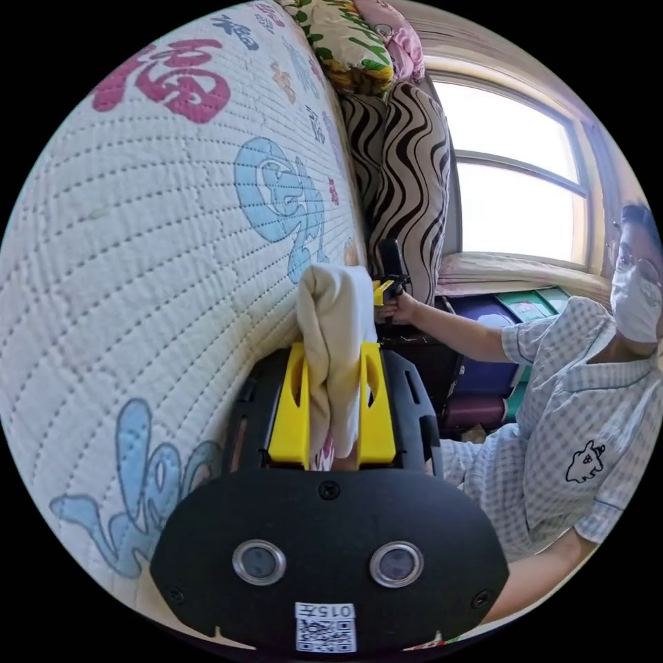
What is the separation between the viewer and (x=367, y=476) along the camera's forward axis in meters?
0.049

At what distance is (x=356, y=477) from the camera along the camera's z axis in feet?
0.160

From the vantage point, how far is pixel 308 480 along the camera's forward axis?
0.048 meters

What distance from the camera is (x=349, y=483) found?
0.047 metres
